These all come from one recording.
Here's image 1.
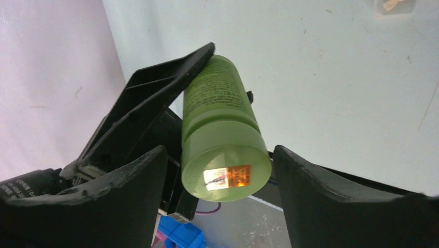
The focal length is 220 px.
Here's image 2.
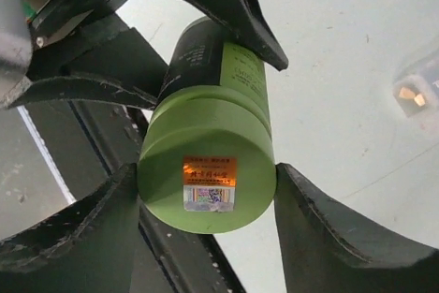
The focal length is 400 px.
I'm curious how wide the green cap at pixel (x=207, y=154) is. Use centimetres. 4.3 cm.
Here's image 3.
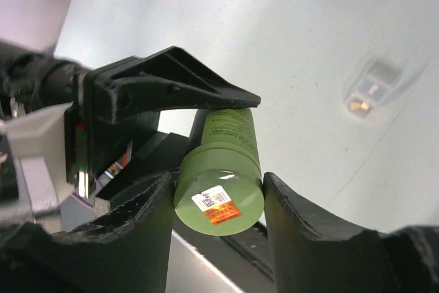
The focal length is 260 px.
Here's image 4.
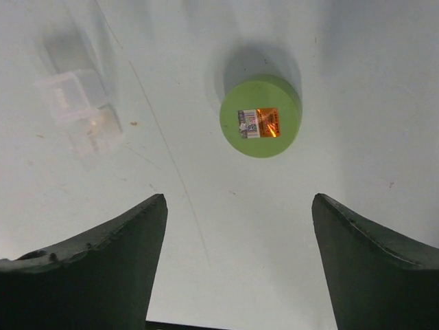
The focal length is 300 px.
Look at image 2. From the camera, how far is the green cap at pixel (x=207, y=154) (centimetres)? 13.0 cm.
